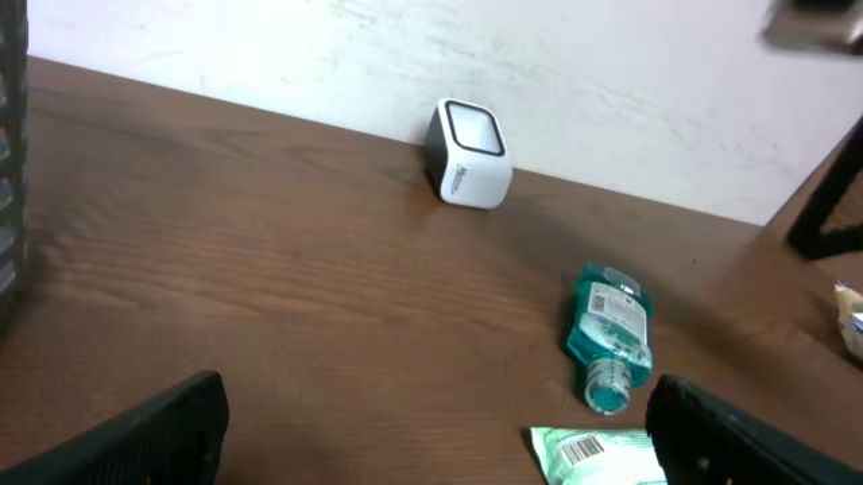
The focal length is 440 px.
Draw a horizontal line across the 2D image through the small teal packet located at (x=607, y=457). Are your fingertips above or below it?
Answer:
above
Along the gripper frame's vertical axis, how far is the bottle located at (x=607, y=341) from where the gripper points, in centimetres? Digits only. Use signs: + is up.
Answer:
-15.3
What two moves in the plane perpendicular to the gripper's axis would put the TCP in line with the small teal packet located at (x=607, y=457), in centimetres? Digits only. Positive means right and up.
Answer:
[+10.8, -16.8]
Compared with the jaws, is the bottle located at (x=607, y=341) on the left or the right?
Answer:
right
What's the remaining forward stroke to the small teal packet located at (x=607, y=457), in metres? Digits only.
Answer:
0.115
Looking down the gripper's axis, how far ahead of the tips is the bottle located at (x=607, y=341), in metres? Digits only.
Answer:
0.210
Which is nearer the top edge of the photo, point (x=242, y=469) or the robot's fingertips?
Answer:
the robot's fingertips
